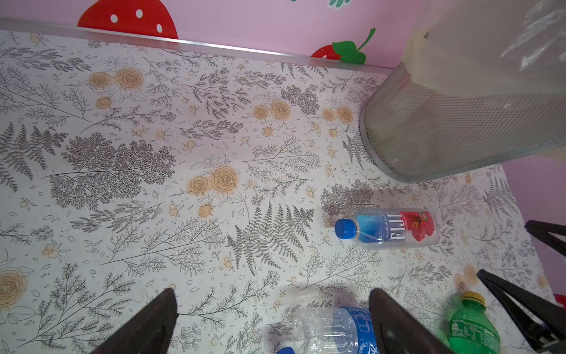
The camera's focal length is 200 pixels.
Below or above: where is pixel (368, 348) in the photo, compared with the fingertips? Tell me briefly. In the photo, pixel (368, 348) is below the fingertips.
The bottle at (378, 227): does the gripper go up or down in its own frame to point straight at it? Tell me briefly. It's down in the gripper's frame.
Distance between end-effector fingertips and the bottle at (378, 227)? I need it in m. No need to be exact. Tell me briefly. About 0.26 meters.
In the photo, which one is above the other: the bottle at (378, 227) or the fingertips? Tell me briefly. In the photo, the bottle at (378, 227) is above the fingertips.
